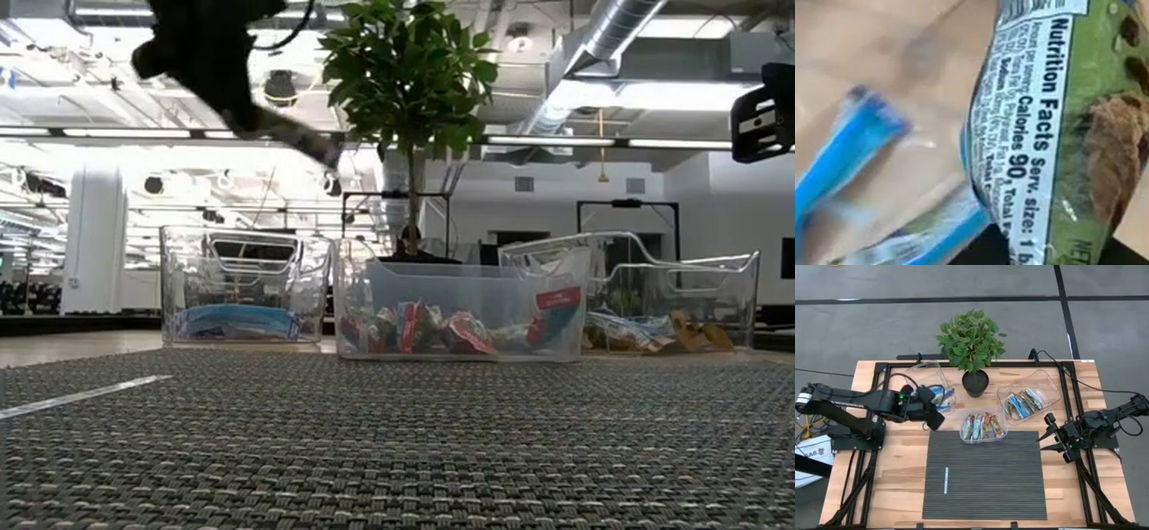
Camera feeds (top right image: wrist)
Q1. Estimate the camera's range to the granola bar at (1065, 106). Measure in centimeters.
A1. 9.2 centimeters

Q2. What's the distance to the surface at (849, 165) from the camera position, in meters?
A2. 0.325 meters

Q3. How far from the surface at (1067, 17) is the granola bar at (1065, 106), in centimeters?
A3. 1.9 centimeters

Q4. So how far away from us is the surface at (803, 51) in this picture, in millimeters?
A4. 384 millimeters

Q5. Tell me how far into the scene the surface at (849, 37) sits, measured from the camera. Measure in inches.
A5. 15.1 inches

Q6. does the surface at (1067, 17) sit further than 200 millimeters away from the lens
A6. no

